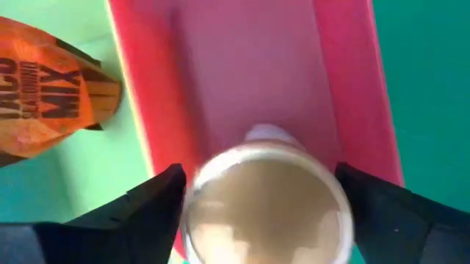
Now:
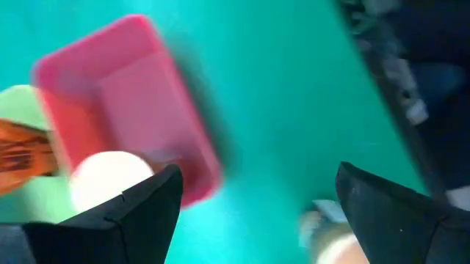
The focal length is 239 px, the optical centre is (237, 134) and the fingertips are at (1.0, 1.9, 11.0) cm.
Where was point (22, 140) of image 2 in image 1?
[66, 71]
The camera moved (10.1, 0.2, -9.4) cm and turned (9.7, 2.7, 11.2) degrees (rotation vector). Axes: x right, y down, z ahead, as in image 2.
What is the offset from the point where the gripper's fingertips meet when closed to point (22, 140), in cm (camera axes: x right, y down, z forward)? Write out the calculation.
Match in image 1: (66, 71)
Lens distortion: small, but there's too little parallax to triangulate reliably
Estimated depth ~ 24.4 cm
Right of the camera ~ -22.3 cm
Down from the camera ~ 0.6 cm
Offset = (right, down, depth) - fingertips = (-22.3, 0.6, 24.4) - (1.0, 1.9, 11.0) = (-23.3, -1.3, 13.4) cm
Would the fingertips close on that exact spot? no
